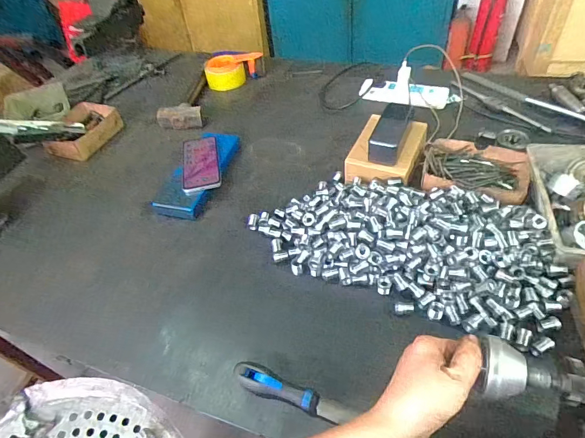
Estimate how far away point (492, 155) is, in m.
0.679
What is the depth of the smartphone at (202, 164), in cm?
79.1
